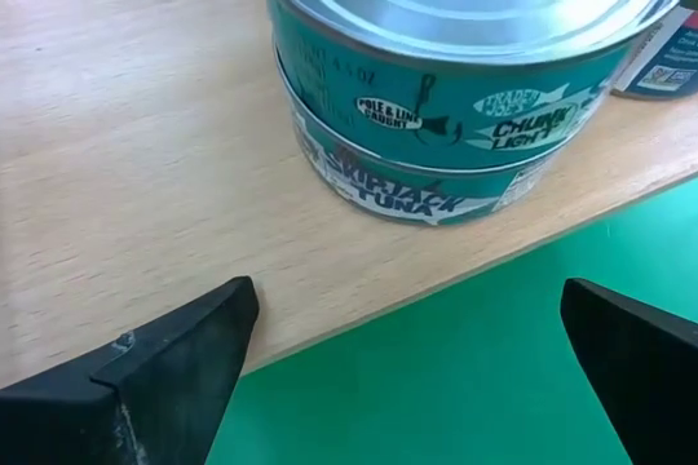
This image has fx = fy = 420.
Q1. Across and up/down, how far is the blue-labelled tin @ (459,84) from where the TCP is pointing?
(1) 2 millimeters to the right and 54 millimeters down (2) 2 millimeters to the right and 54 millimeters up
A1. (2) 2 millimeters to the right and 54 millimeters up

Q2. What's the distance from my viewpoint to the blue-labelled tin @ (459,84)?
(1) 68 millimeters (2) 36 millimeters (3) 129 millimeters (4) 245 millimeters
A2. (1) 68 millimeters

